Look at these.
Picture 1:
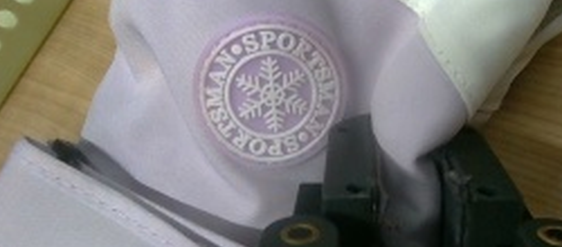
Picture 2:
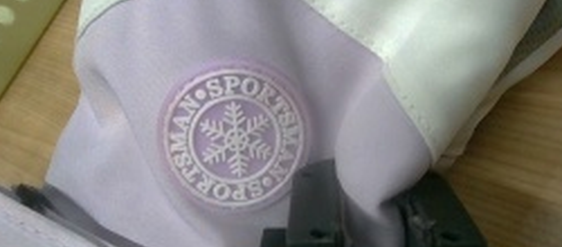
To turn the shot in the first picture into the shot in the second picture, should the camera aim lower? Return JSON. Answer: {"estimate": "no"}
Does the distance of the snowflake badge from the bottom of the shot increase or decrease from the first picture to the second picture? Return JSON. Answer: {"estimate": "decrease"}
